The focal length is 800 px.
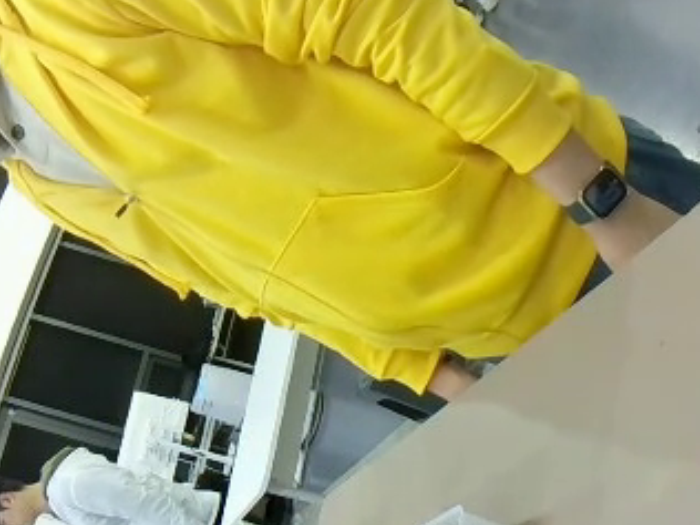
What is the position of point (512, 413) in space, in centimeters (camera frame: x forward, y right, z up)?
(75.1, 15.7, -14.4)

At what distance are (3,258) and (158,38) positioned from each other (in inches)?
191.30

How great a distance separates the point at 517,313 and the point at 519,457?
18.9cm

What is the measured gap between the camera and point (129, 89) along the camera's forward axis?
2.261ft

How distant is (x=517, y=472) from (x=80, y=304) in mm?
5497

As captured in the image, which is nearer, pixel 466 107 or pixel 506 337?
pixel 466 107

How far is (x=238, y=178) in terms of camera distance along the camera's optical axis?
2.478ft

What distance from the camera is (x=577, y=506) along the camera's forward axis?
1.923 ft

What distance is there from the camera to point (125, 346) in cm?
577.7

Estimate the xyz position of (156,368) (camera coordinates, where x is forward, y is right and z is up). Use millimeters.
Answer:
(5810, -1448, -763)

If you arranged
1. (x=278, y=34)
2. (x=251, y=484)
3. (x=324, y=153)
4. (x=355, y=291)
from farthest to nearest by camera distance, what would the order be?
1. (x=251, y=484)
2. (x=355, y=291)
3. (x=324, y=153)
4. (x=278, y=34)

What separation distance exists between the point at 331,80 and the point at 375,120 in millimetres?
55

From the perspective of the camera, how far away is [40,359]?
5475mm

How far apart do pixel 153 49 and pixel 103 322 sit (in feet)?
17.662

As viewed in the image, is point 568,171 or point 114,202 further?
point 114,202

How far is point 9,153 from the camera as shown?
832 millimetres

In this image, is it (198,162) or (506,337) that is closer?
(198,162)

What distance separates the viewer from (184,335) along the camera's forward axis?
601.8 centimetres

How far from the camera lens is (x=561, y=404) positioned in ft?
2.193

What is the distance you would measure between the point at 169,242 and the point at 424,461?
39.2 centimetres

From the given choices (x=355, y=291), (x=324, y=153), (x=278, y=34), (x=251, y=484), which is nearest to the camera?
(x=278, y=34)

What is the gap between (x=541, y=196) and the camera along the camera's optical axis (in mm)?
787

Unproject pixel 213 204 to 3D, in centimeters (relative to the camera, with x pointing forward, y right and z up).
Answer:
(76.9, -13.2, 5.7)
